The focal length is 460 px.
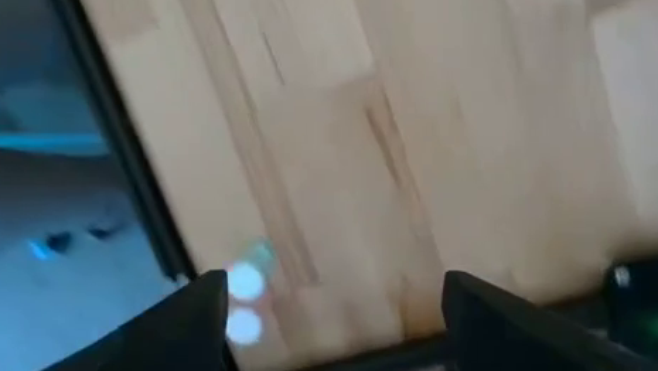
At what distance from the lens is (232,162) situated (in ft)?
1.17

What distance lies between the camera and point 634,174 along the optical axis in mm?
333

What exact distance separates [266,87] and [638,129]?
10.33 inches

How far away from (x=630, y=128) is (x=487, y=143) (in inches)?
3.72

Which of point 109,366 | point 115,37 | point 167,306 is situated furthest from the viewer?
point 115,37

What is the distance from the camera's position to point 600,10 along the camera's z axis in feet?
1.03

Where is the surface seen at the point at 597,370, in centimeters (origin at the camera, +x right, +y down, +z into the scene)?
(3.6, 2.5, 6.3)

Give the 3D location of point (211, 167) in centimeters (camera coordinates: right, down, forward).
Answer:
(-9.4, -1.4, 36.0)

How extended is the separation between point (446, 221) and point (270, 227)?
13.7 cm

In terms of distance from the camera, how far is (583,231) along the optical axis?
34.4 cm

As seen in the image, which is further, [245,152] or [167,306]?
[245,152]

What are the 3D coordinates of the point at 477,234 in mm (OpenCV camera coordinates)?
(112, 37, 352)

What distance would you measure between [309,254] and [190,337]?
297 millimetres

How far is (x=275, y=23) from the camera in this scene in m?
0.33

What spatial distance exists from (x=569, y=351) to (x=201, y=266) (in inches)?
13.62

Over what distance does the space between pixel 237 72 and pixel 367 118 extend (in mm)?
103

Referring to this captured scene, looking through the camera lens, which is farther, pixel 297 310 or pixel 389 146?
pixel 297 310

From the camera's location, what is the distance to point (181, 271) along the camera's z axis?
0.37m

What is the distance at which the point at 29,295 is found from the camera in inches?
51.75

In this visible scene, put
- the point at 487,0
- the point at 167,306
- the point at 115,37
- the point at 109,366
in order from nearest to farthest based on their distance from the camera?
the point at 109,366
the point at 167,306
the point at 487,0
the point at 115,37

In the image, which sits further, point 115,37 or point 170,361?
point 115,37

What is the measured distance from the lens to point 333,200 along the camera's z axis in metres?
0.36

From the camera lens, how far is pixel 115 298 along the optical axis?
1.29 meters
